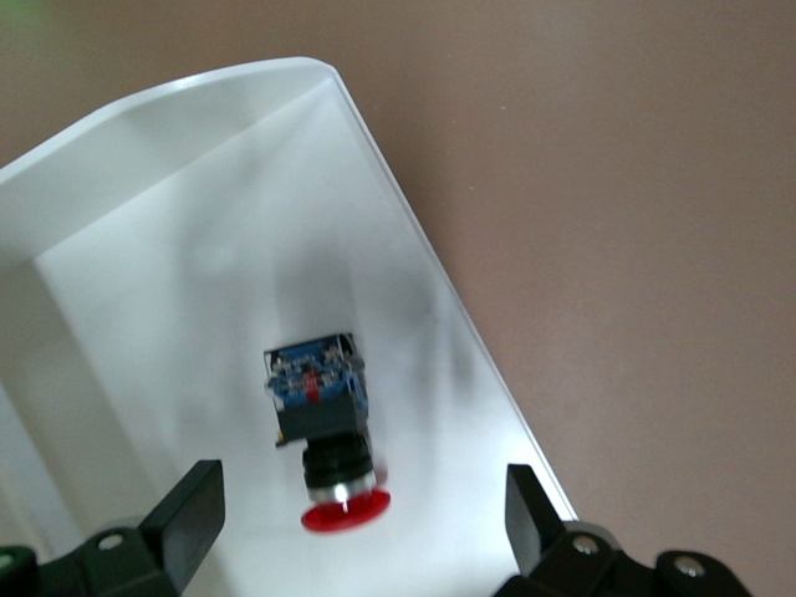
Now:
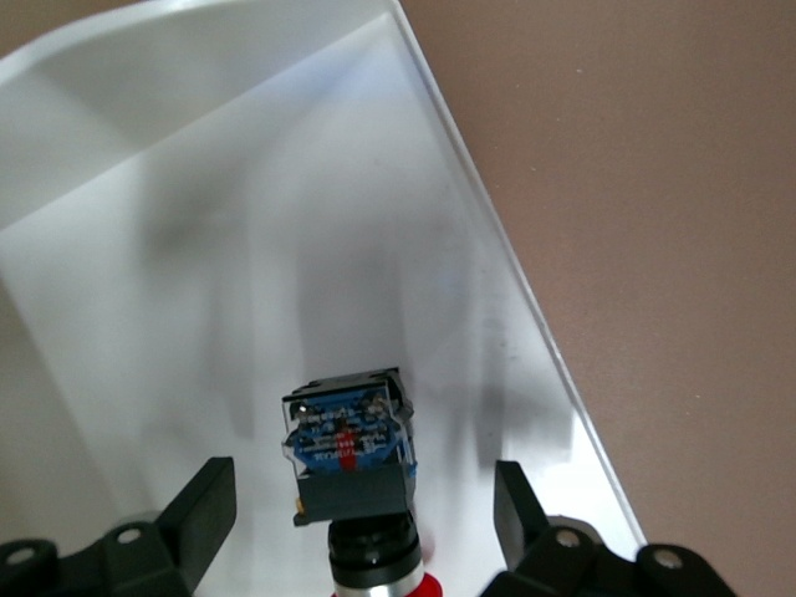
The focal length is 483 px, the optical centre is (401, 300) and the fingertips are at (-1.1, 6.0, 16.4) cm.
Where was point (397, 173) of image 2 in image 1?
[343, 191]
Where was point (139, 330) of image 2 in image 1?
[156, 318]
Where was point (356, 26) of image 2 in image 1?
[308, 88]
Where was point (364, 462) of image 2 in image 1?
[324, 395]
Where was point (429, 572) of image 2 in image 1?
[383, 488]
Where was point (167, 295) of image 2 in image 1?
[177, 291]
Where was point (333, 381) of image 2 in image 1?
[302, 341]
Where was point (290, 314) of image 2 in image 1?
[269, 297]
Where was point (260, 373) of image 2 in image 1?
[249, 344]
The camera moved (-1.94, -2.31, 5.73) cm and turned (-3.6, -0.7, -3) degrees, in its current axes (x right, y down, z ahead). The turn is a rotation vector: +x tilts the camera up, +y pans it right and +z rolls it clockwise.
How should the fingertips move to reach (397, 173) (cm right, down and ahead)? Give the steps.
Match in image 1: (343, 191)
Lens distortion: small
With the camera's turn undone = (343, 191) rotated by (3.6, 0.7, 3) degrees = (355, 156)
Disparity in x = 355 - 397 = -42 px
Pixels from centre = 355 - 401 = -46 px
Depth = (focal length * move right - pixels from centre * move ahead) / disparity = (483 * (-1.94) - (-46) * 5.73) / (-42) = (-937.02 - (-263.58)) / (-42) = -673.44 / (-42) = 16.0 cm
Right of the camera = (x - centre x) * depth / focal length = (397 - 401) * 16.0 / 483 = -0.1 cm
Down from the camera = (y - centre y) * depth / focal length = (173 - 300) * 16.0 / 483 = -4.2 cm
Offset = (right, down, depth) - fingertips = (-0.1, -4.2, 16.0) - (-1.1, 6.0, 16.4) = (1.0, -10.2, -0.4) cm
Between the fingers? no
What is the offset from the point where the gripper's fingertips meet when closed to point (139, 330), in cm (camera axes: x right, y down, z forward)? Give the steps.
Match in image 1: (156, 318)
Lens distortion: small
With the camera's turn undone = (156, 318) rotated by (3.6, 0.7, 3) degrees = (163, 275)
Disparity in y = 275 - 330 = -55 px
Pixels from centre = 275 - 300 = -25 px
Depth = (focal length * move down - pixels from centre * move ahead) / disparity = (483 * (-2.31) - (-25) * 5.73) / (-55) = (-1115.73 - (-143.25)) / (-55) = -972.48 / (-55) = 17.7 cm
Right of the camera = (x - centre x) * depth / focal length = (139 - 401) * 17.7 / 483 = -9.6 cm
Down from the camera = (y - centre y) * depth / focal length = (330 - 300) * 17.7 / 483 = 1.1 cm
Offset = (right, down, depth) - fingertips = (-9.6, 1.1, 17.7) - (-1.1, 6.0, 16.4) = (-8.5, -4.9, 1.3) cm
Between the fingers? no
